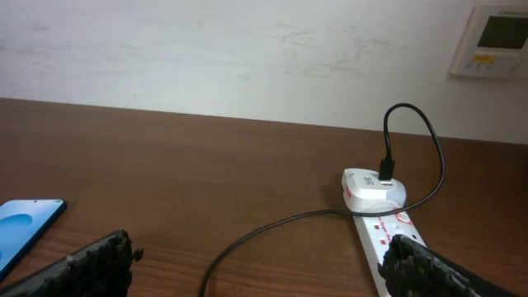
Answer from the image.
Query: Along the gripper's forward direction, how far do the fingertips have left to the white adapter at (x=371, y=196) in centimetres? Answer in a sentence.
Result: The forward offset of the white adapter at (x=371, y=196) from the gripper's fingertips along the approach axis is 19.6 cm.
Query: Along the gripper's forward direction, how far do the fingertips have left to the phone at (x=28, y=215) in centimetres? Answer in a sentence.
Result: The forward offset of the phone at (x=28, y=215) from the gripper's fingertips along the approach axis is 18.2 cm.
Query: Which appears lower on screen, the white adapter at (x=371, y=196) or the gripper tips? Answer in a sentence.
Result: The gripper tips are lower in the image.
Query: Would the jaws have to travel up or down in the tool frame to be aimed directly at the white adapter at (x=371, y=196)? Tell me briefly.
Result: The gripper should go down.
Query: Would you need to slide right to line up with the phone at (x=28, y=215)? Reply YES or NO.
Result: NO
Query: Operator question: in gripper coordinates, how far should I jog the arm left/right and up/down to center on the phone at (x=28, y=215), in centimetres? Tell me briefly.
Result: The gripper should go 28.1 cm left and 13.6 cm down.
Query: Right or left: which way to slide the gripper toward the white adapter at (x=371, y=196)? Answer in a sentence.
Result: To line up with the white adapter at (x=371, y=196), the gripper must shift right.
